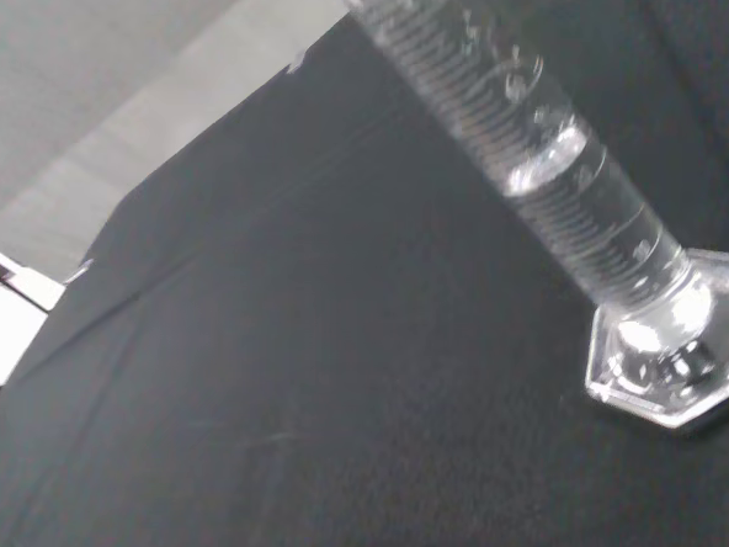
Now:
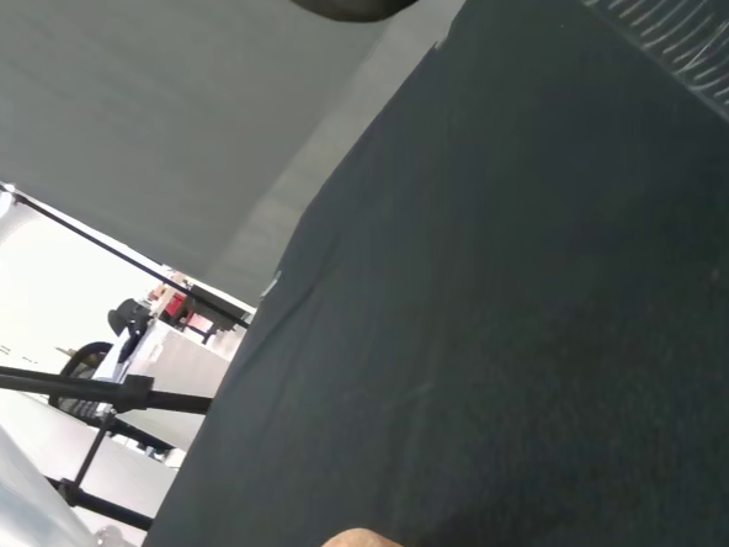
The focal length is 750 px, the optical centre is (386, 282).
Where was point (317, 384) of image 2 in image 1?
[148, 403]
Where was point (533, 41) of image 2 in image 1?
[400, 114]
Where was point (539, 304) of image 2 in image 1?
[405, 383]
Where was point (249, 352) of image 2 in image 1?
[50, 344]
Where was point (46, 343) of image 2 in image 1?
out of view
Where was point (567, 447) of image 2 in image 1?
[429, 523]
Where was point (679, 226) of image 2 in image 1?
[533, 347]
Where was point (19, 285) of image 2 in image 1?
out of view
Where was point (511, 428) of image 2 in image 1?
[375, 494]
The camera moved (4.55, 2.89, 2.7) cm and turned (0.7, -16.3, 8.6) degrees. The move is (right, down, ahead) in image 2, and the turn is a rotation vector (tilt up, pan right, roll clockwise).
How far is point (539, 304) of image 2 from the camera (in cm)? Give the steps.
Match in image 1: (405, 383)
Lens distortion: small
Corrected for the turn = (405, 383) rotated by (-0.7, 16.3, -8.6) degrees = (642, 377)
Disparity in x = 642 - 539 = 103 px
Pixels from centre = 642 - 386 = 256 px
Depth = (focal length * move right - pixels from centre * move ahead) / disparity = (750 * 4.55 - 256 * 2.7) / 103 = (3412.5 - 691.2) / 103 = 2721.3 / 103 = 26.4 cm
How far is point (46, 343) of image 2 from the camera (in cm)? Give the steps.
Match in image 1: out of view, so can't triangulate
Depth: about 559.4 cm
